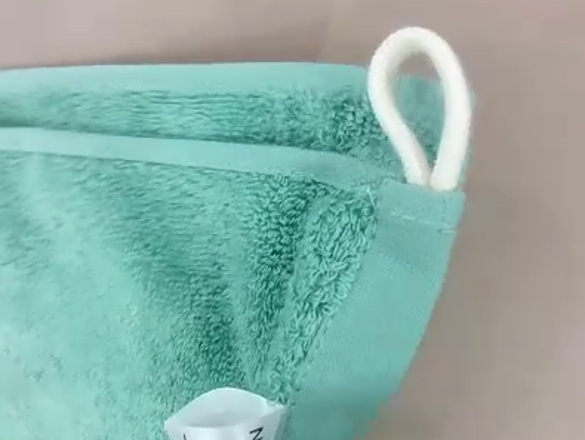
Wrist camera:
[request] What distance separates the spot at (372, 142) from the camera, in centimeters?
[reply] ~13.8 cm.
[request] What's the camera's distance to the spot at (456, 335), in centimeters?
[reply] ~17.9 cm.
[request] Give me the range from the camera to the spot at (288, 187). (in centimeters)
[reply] ~14.2 cm.
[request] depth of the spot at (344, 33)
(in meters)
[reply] ~0.149 m.
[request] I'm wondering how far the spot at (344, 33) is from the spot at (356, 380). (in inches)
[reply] ~3.8 in.
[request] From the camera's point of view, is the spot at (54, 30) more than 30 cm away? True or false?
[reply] False.
